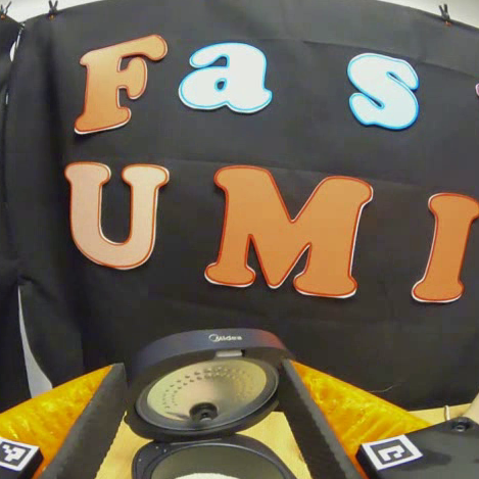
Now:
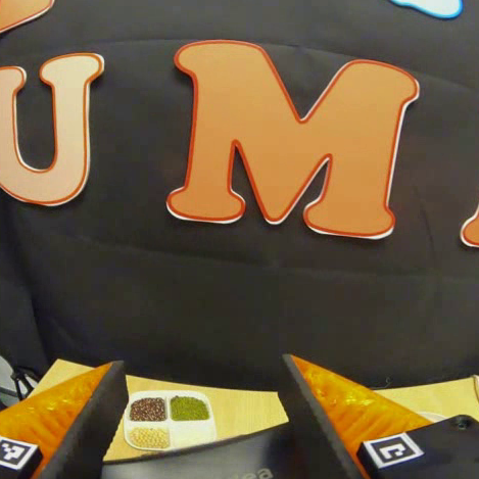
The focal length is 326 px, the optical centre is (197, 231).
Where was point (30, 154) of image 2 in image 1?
[109, 231]
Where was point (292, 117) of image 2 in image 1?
[286, 219]
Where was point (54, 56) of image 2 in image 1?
[133, 163]
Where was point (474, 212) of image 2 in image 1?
[422, 276]
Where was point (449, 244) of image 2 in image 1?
[403, 301]
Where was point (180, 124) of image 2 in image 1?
[216, 221]
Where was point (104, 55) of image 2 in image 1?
[169, 169]
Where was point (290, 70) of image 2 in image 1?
[286, 186]
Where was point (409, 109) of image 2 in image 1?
[365, 209]
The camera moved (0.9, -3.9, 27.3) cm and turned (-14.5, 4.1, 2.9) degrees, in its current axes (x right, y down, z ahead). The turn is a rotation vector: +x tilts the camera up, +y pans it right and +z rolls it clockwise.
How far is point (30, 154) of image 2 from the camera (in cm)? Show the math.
Match in image 1: (109, 231)
Lens distortion: too large to triangulate
Estimated depth ≈ 53.5 cm
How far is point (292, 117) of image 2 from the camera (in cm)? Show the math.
Match in image 1: (286, 219)
Lens distortion: too large to triangulate
Estimated depth ≈ 42.4 cm
